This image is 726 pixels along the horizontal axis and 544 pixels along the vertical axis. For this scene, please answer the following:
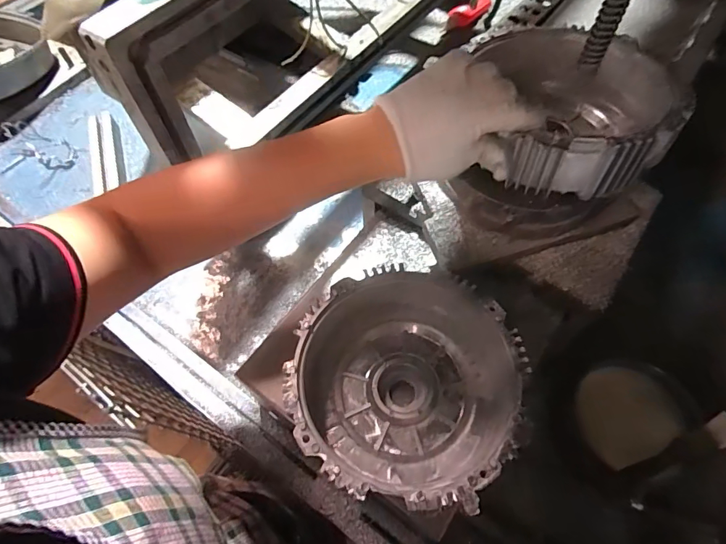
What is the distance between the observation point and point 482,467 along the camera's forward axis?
0.326 metres

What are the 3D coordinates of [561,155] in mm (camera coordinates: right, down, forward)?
(154, -91, 342)

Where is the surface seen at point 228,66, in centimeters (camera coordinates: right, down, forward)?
(-26.6, -40.5, 86.8)

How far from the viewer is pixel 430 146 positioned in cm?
33.1

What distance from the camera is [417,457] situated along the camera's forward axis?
388 mm

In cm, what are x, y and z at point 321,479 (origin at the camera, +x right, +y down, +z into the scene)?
(-4.8, 24.1, 50.9)

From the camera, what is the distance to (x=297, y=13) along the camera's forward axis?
2.511 ft

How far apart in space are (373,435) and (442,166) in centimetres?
24.4

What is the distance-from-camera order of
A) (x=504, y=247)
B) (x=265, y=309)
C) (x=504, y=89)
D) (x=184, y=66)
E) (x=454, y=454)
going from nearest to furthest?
1. (x=504, y=89)
2. (x=454, y=454)
3. (x=504, y=247)
4. (x=265, y=309)
5. (x=184, y=66)

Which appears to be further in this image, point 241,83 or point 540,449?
point 241,83

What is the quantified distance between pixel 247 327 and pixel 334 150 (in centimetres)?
37.9

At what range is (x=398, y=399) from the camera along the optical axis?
1.431ft

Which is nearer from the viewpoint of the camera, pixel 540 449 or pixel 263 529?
pixel 263 529

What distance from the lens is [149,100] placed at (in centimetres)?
48.0

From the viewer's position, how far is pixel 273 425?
0.543 metres

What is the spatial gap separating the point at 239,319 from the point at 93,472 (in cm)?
40.7

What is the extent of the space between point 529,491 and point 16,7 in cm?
129.2

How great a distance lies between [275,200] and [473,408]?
0.256 metres

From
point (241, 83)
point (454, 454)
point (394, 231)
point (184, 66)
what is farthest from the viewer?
point (241, 83)

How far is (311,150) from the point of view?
1.133ft

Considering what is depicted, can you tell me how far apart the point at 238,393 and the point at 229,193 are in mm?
315

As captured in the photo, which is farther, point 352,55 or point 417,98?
point 352,55

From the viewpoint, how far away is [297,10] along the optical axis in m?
0.767
